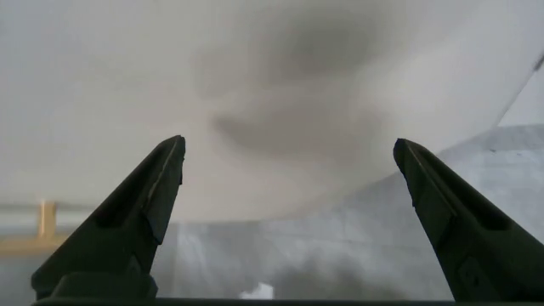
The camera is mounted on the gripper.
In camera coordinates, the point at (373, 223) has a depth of 62 cm.
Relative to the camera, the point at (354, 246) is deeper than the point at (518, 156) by 12 cm.
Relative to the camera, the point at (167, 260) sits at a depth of 87 cm.
